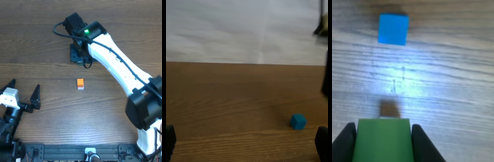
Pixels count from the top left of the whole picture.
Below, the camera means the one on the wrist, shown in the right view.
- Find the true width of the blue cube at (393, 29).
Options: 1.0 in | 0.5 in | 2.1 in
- 1.0 in
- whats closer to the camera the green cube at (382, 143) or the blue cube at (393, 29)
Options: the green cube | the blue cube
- the green cube
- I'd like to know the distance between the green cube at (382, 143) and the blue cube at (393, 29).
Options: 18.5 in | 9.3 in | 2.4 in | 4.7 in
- 4.7 in
